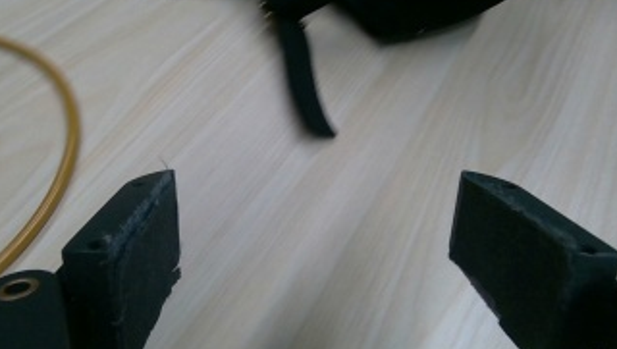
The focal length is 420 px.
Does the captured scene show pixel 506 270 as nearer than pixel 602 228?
Yes

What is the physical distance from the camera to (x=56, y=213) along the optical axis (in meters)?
0.16

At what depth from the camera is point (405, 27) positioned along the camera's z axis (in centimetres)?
22.9

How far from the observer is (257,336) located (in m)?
0.14

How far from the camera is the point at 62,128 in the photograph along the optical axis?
0.18 metres

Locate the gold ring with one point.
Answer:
[53,161]

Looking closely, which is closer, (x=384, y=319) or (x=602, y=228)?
(x=384, y=319)

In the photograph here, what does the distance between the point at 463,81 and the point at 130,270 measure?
199 millimetres

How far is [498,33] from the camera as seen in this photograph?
0.25 m

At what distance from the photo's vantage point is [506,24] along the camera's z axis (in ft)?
0.83

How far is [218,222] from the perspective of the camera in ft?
0.54

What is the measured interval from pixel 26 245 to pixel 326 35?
0.575 ft

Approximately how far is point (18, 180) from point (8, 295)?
0.13m

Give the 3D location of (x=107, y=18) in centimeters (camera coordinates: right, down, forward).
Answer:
(-11.0, -8.5, 22.0)

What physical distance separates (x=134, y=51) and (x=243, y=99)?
65mm

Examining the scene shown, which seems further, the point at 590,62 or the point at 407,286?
the point at 590,62

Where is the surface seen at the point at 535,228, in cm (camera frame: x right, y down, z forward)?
(4.0, 1.0, 7.7)

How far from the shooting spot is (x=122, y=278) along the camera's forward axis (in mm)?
67
